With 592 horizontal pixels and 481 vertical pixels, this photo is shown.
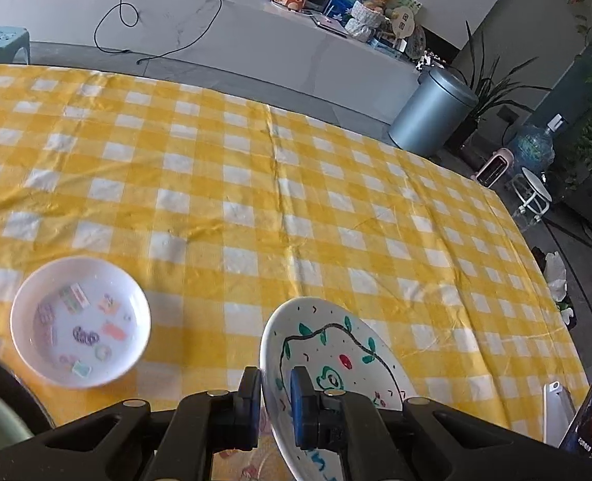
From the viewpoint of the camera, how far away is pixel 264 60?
141.3 centimetres

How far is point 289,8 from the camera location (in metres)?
1.386

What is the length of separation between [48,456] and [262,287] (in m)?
0.261

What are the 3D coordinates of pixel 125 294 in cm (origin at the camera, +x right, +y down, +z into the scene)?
(-11.8, 3.5, 24.8)

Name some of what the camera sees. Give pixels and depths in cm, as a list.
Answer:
- white painted plate (333, 359): 17.8 cm
- grey bin (431, 113): 149.3 cm
- long grey bench (176, 38): 126.3 cm
- yellow checked tablecloth (201, 188): 35.9 cm
- small white bowl (81, 321): 22.5 cm

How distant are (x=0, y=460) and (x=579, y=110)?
2.955 metres

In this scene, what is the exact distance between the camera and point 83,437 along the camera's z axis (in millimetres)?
69

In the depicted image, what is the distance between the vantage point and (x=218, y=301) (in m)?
0.288

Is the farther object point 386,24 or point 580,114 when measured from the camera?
point 580,114

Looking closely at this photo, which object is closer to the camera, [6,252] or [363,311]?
[6,252]

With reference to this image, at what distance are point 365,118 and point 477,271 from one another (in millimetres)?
1333

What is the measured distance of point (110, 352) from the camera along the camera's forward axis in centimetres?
22.2

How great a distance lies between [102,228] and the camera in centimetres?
28.2

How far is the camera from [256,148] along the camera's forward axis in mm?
437

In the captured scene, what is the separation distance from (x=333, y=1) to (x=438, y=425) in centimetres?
177.1

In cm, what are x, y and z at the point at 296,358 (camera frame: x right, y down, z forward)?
(0.0, 5.2, 16.6)

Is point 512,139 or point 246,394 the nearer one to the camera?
point 246,394

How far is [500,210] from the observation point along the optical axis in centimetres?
68.5
